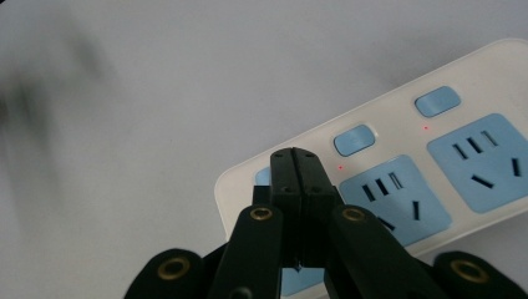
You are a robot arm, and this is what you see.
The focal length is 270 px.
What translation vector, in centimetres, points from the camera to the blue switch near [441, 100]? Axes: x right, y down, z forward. [8.2, -2.3, 12.4]
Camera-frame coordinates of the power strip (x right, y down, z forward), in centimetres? [6.9, 0.1, 11.8]
